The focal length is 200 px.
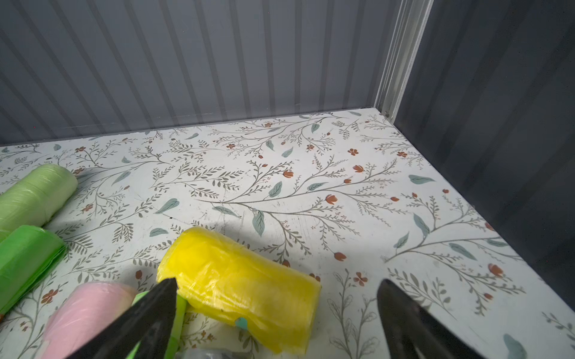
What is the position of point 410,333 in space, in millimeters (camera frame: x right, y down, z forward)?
(48, 54, 73)

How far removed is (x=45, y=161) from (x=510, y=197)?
0.71 meters

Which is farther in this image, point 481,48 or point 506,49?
point 481,48

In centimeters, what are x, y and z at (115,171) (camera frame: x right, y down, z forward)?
(-26.6, -0.7, 32.8)

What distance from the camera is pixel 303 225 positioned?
23.9 centimetres

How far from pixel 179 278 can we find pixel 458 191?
1.286 ft

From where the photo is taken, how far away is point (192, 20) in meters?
0.34

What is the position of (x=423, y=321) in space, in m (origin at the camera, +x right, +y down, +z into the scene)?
(0.049, 0.046, 0.068)

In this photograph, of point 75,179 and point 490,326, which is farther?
point 75,179

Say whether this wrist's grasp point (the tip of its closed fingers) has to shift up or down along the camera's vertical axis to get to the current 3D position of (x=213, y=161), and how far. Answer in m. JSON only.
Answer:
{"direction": "up", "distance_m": 0.074}

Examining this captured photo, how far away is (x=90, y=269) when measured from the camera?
0.21 meters

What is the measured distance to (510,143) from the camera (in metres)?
0.24

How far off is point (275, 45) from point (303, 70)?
0.226 ft

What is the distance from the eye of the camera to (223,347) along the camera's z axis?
16.3 centimetres

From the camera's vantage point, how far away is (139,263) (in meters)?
0.22

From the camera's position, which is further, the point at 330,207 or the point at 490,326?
the point at 330,207

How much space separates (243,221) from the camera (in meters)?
0.25

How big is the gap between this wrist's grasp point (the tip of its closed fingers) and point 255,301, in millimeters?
64

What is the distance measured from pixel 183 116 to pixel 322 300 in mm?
432

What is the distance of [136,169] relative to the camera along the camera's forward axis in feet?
1.08

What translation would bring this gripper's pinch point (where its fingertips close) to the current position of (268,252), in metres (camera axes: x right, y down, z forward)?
(-0.012, 0.026, 0.123)

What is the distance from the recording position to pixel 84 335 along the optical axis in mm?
136

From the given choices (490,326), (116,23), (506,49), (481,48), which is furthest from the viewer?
(116,23)

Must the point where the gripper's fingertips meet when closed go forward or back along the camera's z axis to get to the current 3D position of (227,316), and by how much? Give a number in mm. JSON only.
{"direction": "forward", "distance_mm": 53}

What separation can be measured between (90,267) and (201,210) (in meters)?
0.12

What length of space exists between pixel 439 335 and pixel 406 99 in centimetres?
45.0

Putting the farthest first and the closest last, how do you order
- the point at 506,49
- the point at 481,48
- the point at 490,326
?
the point at 481,48 > the point at 506,49 > the point at 490,326
